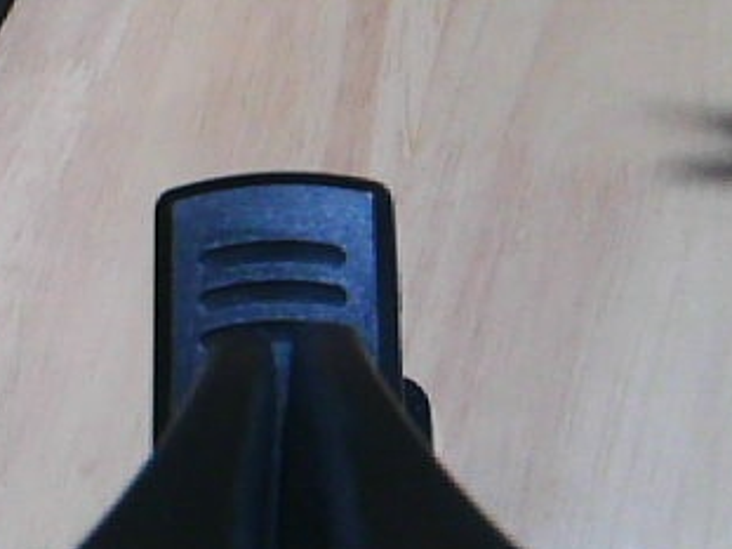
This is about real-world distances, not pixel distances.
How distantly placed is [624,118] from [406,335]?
0.232 feet

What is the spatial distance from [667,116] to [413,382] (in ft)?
0.28

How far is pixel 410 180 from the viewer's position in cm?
25.6

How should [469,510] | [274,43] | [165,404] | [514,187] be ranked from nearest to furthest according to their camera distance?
1. [469,510]
2. [165,404]
3. [514,187]
4. [274,43]

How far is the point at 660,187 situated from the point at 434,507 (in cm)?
17.8

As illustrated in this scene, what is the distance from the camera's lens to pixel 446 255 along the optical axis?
246mm

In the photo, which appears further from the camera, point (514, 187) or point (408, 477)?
point (514, 187)

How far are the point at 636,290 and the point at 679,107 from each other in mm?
47

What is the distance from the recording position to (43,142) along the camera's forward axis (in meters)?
0.27

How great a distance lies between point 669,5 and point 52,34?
0.497 feet

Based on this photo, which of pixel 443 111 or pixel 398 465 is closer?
pixel 398 465

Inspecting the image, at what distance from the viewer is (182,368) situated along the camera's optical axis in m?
0.14

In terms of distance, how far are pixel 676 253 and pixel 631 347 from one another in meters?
0.02

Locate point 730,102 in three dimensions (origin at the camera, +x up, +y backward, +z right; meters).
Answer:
(0.038, -0.259, 0.080)

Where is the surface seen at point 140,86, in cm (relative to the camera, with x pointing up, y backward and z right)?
(4.5, -27.5, -5.5)

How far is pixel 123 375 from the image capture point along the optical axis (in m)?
0.24

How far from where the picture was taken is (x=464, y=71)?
26.9 cm

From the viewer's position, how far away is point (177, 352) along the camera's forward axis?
0.468 ft

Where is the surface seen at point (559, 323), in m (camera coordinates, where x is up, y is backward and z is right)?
(-0.009, -0.237, 0.038)

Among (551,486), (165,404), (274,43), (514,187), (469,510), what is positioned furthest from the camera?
(274,43)

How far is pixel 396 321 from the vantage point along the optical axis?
0.14m

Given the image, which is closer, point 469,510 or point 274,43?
point 469,510

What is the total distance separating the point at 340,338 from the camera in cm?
11.3
